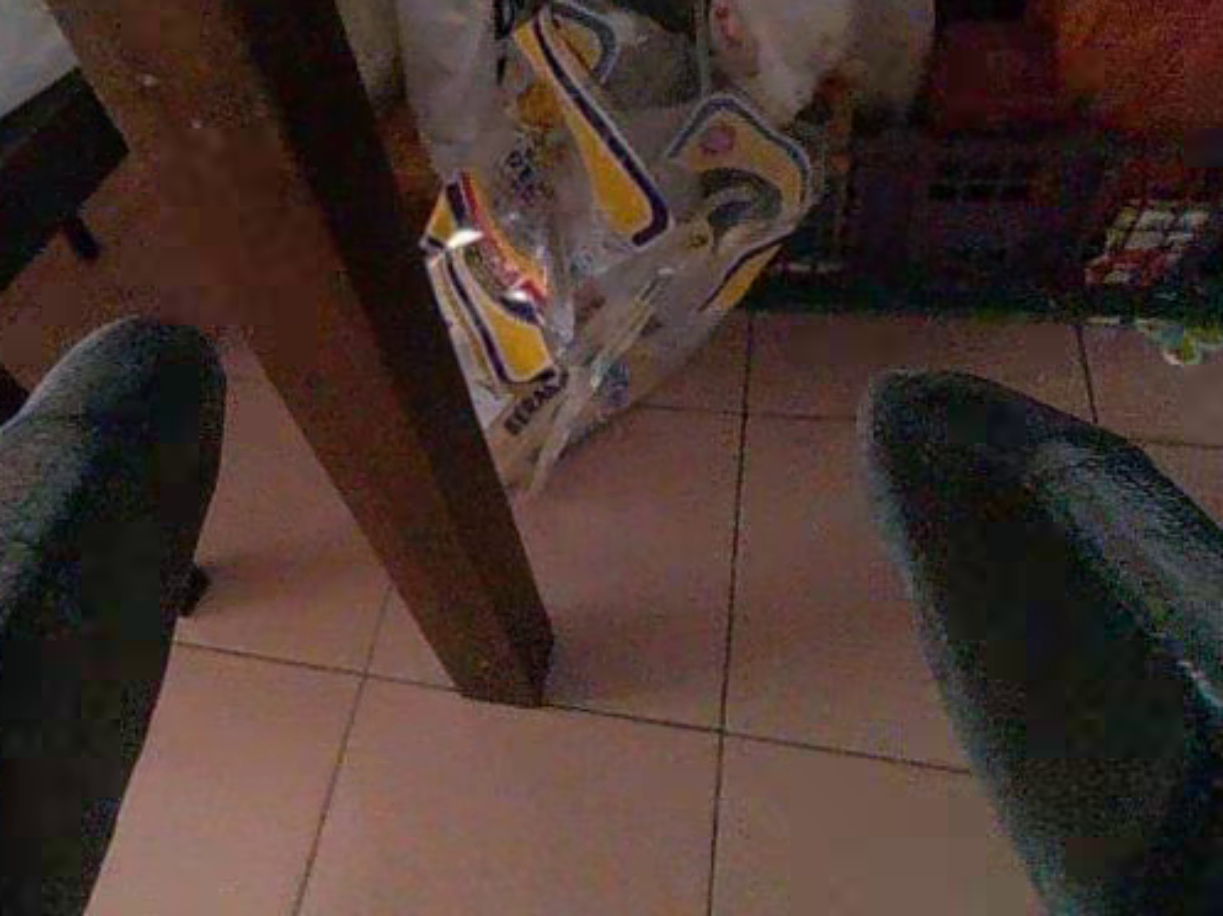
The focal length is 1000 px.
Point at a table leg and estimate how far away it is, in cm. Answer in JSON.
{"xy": [232, 92], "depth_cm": 29.9}
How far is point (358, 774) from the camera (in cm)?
74.2
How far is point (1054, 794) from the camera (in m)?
0.071
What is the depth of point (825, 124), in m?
0.823
